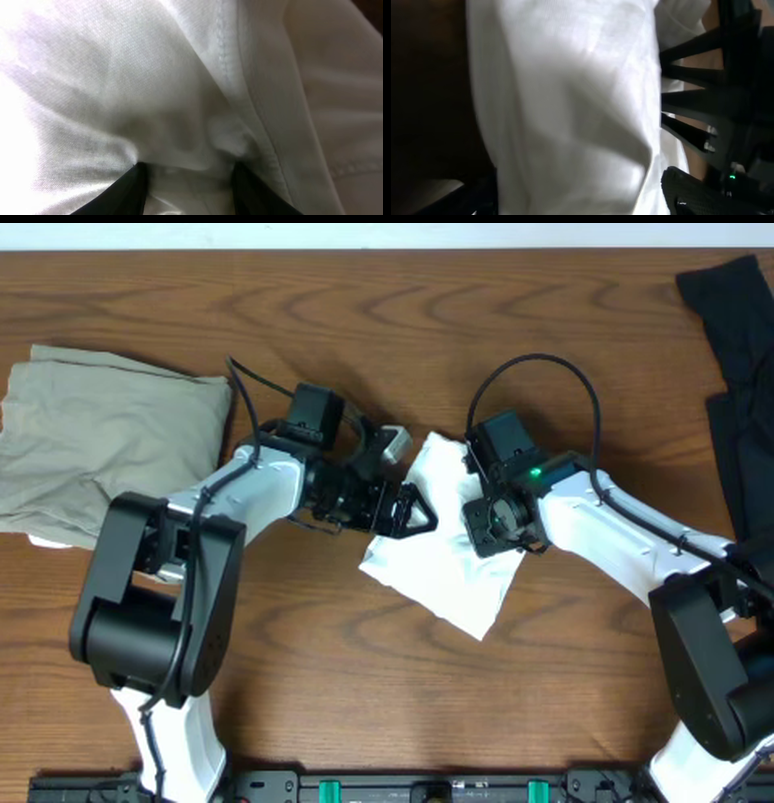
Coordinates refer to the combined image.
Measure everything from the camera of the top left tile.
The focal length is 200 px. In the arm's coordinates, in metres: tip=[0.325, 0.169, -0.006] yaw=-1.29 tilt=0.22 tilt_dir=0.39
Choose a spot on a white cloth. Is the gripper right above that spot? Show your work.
White cloth: pixel (198, 89)
Going straight down, the gripper lands at: (189, 177)
Error right in the picture ≈ 0.004 m
Error up in the picture ≈ 0.044 m
Picture right, in the arm's axes = (cos(yaw), sin(yaw)) = (cos(-1.29), sin(-1.29)) = (0.277, -0.961)
Picture up, in the arm's axes = (-sin(yaw), cos(yaw)) = (0.961, 0.277)
Move = error right * picture right + error up * picture up = 0.004 * (0.277, -0.961) + 0.044 * (0.961, 0.277) = (0.043, 0.008) m
Target = tip + move = (0.325, 0.169) + (0.043, 0.008) = (0.368, 0.177) m
Length of the move = sqrt(0.043^2 + 0.008^2) = 0.044 m
Lined up (within 0.02 m)? 0.044 >= 0.02, so no
